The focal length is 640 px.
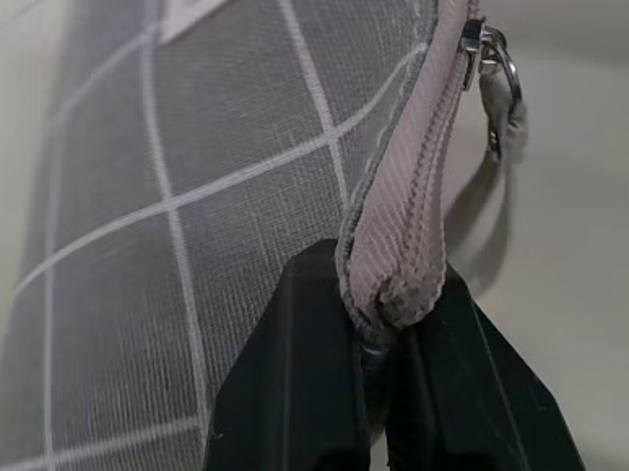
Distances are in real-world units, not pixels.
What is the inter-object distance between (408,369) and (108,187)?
0.098m

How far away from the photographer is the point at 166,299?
120mm

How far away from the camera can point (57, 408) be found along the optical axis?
0.129 m

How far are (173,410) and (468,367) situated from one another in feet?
0.210

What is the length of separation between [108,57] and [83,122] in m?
0.018

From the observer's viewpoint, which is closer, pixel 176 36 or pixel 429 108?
pixel 429 108

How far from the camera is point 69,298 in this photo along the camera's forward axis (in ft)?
0.458

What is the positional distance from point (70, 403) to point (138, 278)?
0.094 feet

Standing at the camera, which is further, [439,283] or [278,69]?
[278,69]

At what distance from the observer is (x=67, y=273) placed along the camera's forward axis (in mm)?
144

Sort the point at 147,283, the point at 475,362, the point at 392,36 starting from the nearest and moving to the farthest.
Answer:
the point at 475,362 < the point at 392,36 < the point at 147,283

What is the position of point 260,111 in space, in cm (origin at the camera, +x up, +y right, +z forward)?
(2.4, -1.0, 12.1)

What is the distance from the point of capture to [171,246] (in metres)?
0.123

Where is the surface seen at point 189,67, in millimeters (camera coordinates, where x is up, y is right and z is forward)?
(37, -27, 138)

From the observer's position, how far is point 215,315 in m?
0.112

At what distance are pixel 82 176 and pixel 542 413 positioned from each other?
12.4cm

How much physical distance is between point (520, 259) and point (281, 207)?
0.062 m

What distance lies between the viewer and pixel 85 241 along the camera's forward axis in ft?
0.468

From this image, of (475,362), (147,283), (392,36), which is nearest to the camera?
(475,362)

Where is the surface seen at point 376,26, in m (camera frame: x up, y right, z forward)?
(0.035, 0.010, 0.106)

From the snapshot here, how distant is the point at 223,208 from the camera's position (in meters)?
0.118

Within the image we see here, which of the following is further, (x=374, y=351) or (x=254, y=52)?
(x=254, y=52)

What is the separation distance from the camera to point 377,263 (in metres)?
0.071
